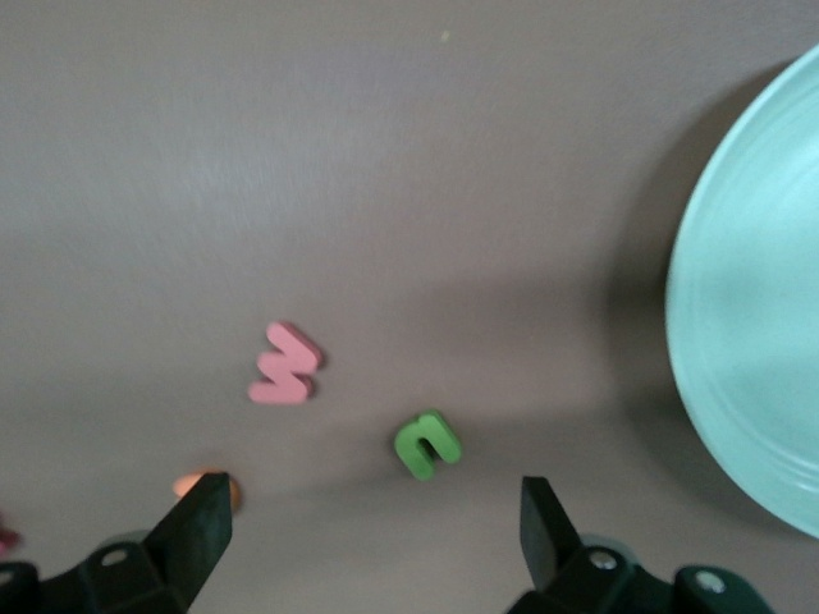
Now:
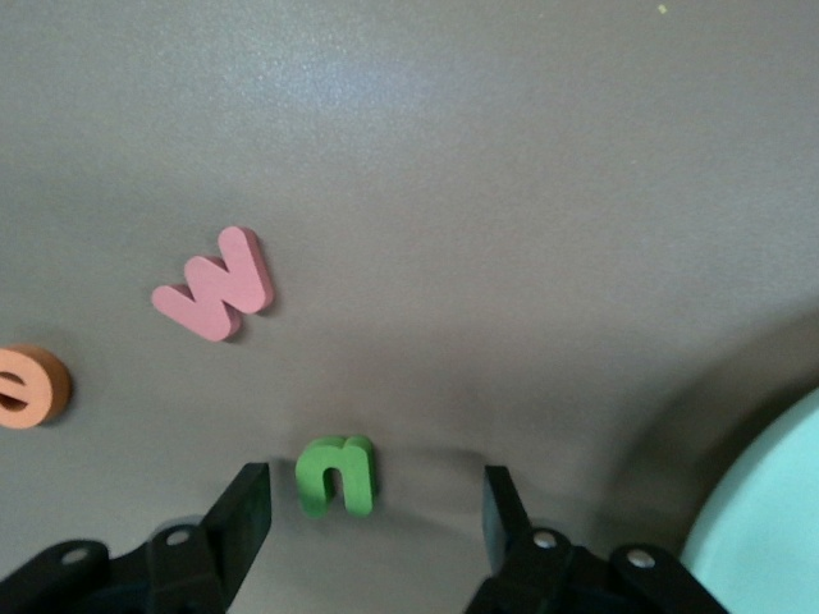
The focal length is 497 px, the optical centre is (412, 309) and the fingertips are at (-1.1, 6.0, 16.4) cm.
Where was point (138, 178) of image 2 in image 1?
[200, 328]
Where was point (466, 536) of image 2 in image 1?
[539, 453]
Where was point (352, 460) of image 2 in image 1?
[429, 428]
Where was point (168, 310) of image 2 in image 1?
[263, 398]
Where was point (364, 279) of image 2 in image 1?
[368, 309]
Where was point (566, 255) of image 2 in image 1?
[482, 217]
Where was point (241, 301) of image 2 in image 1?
[302, 367]
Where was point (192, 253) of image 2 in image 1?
[257, 355]
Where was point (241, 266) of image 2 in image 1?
[290, 345]
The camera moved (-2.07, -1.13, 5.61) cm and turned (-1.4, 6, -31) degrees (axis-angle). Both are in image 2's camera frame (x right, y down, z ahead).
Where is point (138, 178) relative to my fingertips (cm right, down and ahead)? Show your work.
Match in image 1: (200, 328)
Lens distortion: small
Without the rotation = (200, 328) rotated by (1.4, -6, 31) degrees = (163, 185)
Shift in x = 163 - 138 = 25 px
Pixels from centre = 163 - 412 = -249 px
Depth = (focal length * move right - pixels from centre * move ahead) / shift = (497 * (-2.07) - (-249) * 5.61) / 25 = (-1028.79 - (-1396.89)) / 25 = 368.1 / 25 = 14.7 cm
Right of the camera = (x - centre x) * depth / focal length = (138 - 412) * 14.7 / 497 = -8.1 cm
Down from the camera = (y - centre y) * depth / focal length = (178 - 309) * 14.7 / 497 = -3.9 cm
From the fingertips = (right, down, depth) - fingertips = (-8.1, -3.9, 14.7) - (-1.1, 6.0, 16.4) = (-7.0, -9.9, -1.7) cm
Between the fingers? no
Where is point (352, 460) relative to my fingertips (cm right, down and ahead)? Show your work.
Match in image 1: (429, 428)
Lens distortion: small
Without the rotation = (429, 428) rotated by (1.4, -6, 31) degrees = (319, 395)
Shift in y = 395 - 460 = -65 px
Pixels from centre = 395 - 309 = 86 px
Depth = (focal length * move down - pixels from centre * move ahead) / shift = (497 * (-1.13) - 86 * 5.61) / (-65) = (-561.61 - 482.46) / (-65) = -1044.07 / (-65) = 16.1 cm
Right of the camera = (x - centre x) * depth / focal length = (352 - 412) * 16.1 / 497 = -1.9 cm
Down from the camera = (y - centre y) * depth / focal length = (460 - 309) * 16.1 / 497 = 4.9 cm
From the fingertips = (right, down, depth) - fingertips = (-1.9, 4.9, 16.1) - (-1.1, 6.0, 16.4) = (-0.8, -1.1, -0.3) cm
Between the fingers? maybe
